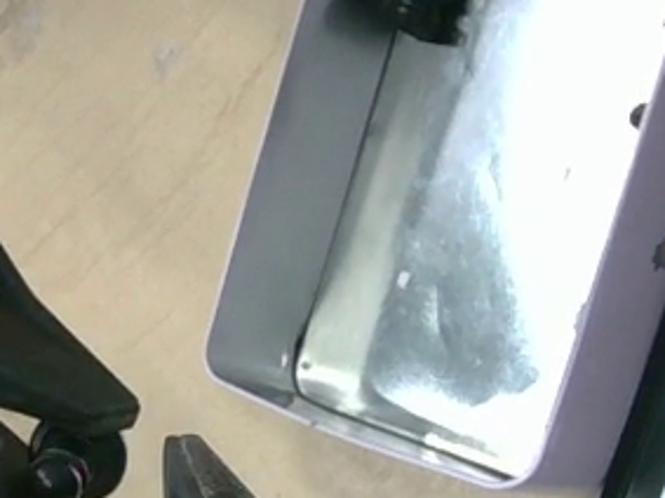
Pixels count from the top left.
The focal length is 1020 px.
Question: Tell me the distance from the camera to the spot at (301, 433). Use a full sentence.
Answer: Along the camera's viewing axis, the spot at (301, 433) is 353 millimeters out.

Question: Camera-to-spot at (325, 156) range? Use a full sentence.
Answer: The camera's distance to the spot at (325, 156) comes out to 348 millimeters.

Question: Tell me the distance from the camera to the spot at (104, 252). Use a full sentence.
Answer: Relative to the camera, the spot at (104, 252) sits at a depth of 433 millimeters.

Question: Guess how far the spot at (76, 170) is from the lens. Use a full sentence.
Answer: The spot at (76, 170) sits 457 millimeters from the camera.

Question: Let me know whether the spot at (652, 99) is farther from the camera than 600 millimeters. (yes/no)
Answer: no

